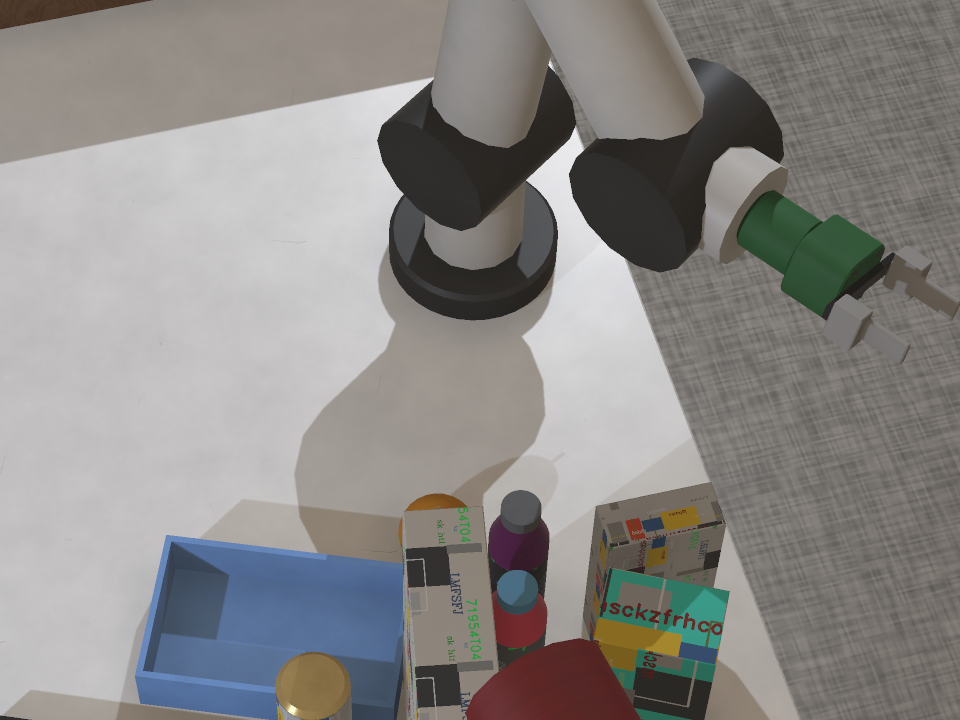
Checking: how far is the box at (661, 642) from the bottle at (519, 539), in centimetres? Format: JSON
Answer:
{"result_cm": 16}
What distance separates the box at (661, 642) from the camera, in centimetres? Format: JSON
Answer:
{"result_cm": 181}
need distance pixel (705, 258) to the tray at (265, 621)
Give it in centimetres. Format: JSON
Answer:
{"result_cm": 108}
How far does the camera sit from the tray at (265, 621), in centimetres? Format: JSON
Answer:
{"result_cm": 201}
